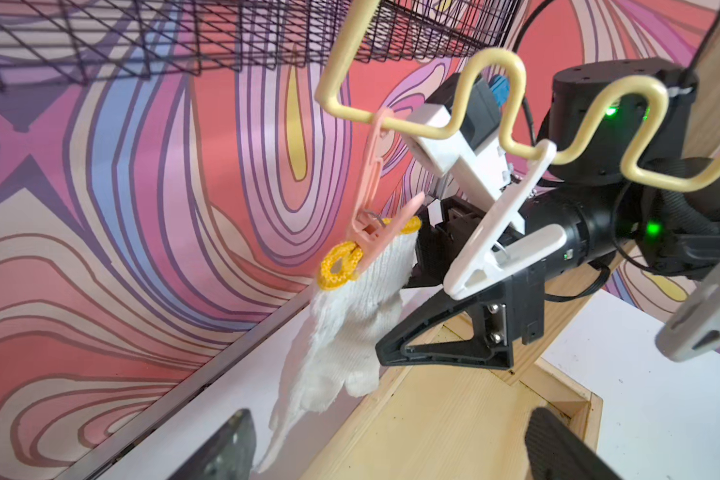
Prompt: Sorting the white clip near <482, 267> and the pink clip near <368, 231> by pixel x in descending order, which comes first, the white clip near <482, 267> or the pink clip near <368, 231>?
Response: The white clip

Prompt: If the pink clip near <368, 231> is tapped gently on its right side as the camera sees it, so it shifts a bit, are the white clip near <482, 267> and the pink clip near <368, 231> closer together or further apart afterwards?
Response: Further apart

